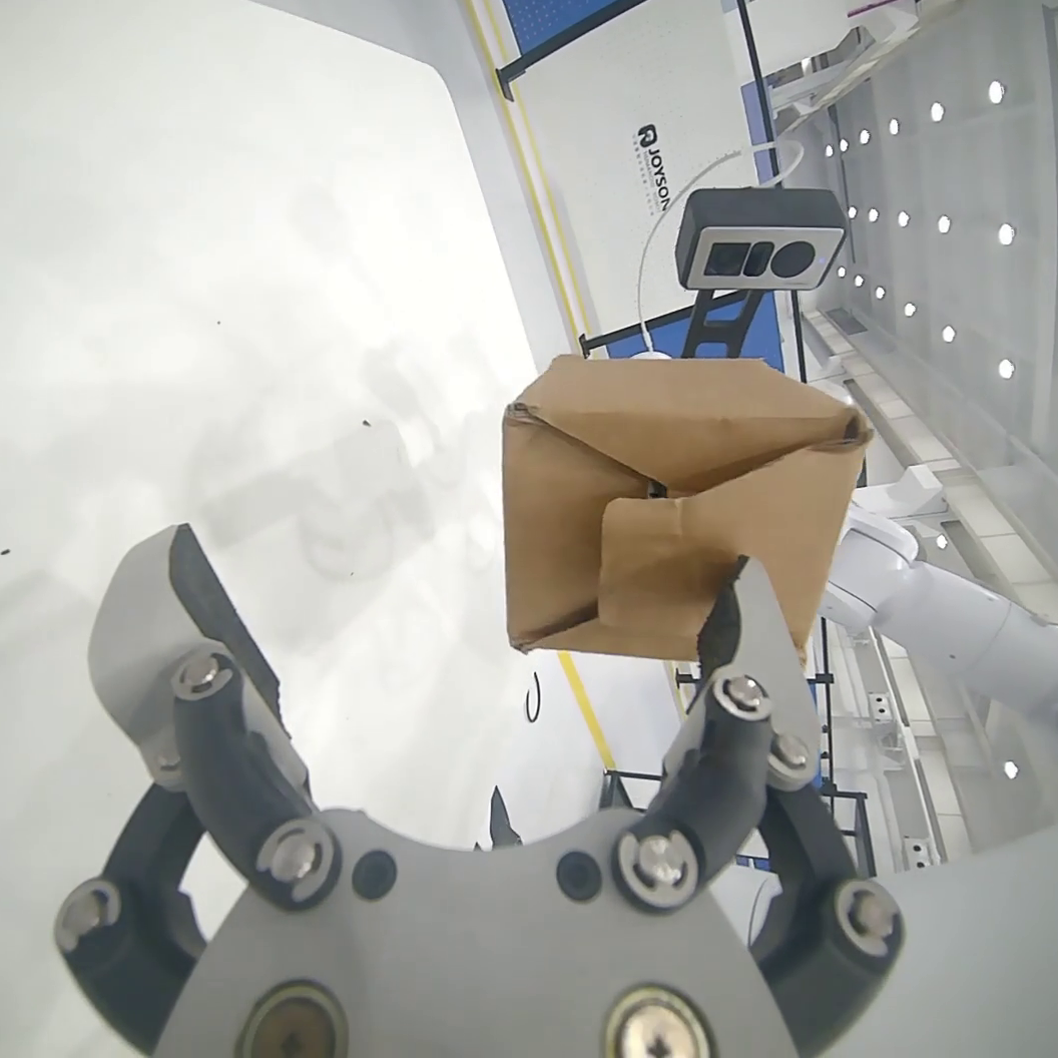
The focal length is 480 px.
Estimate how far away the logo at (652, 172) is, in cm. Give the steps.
Real size ≈ 39.8 cm
Edge pixels: (643, 126), (661, 212)
Apparent size = √((661 − 643)² + (212 − 126)²) = 88 px
Distance = focal length × real size / apparent size = 480 × 39.8 / 88 = 217.1 cm
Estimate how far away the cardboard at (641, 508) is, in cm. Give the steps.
Real size ≈ 8.6 cm
Edge pixels: (504, 506), (844, 512)
Apparent size = √((844 − 504)² + (512 − 506)²) = 340 px
Distance = focal length × real size / apparent size = 480 × 8.6 / 340 = 12.1 cm
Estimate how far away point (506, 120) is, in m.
2.405
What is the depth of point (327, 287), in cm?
31.1
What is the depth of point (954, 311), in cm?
449.5
